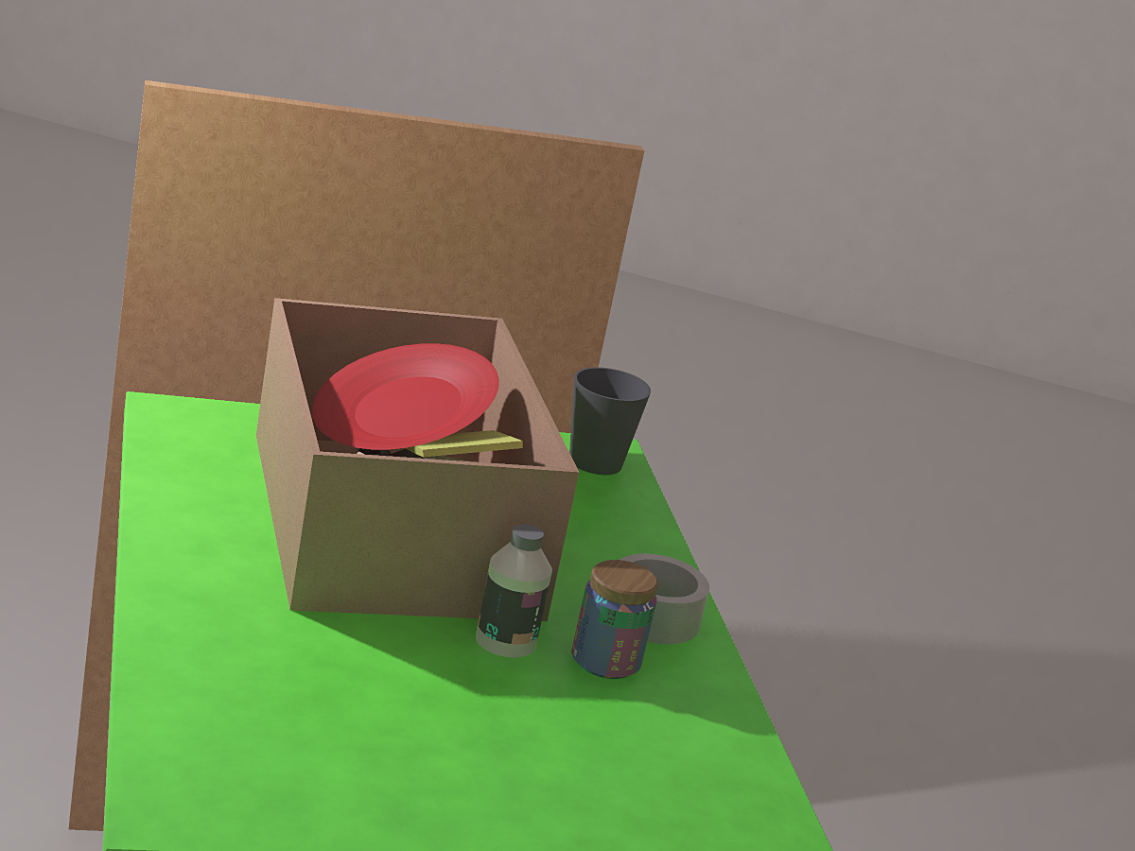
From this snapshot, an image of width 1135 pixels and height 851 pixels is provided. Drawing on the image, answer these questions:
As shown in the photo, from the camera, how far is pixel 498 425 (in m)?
2.17

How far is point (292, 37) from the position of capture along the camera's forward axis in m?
5.49

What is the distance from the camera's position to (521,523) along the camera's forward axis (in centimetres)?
189.9

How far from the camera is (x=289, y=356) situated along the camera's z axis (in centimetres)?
201.0

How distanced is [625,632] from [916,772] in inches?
67.18

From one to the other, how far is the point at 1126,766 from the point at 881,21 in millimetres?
2285

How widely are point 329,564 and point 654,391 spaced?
292.5cm

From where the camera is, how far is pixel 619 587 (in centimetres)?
184.3

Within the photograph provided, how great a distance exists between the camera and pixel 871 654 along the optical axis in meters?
3.77

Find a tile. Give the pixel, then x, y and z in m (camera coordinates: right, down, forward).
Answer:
[467,443], at (-0.101, 0.019, 1.972)

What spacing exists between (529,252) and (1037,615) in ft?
6.27

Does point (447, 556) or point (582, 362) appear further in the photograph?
point (582, 362)

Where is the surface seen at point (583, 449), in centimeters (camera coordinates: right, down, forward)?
(1.8, 2.8, 228.1)

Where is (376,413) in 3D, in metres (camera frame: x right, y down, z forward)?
(-0.202, -0.013, 2.061)

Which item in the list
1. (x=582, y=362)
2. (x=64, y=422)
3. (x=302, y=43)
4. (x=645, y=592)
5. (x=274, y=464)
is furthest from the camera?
(x=302, y=43)

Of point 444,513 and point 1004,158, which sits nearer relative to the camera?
point 444,513

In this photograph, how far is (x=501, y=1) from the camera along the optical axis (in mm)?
5311

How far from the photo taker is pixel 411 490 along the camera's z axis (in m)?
1.85

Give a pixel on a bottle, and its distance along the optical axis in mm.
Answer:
[515, 595], 1853 mm
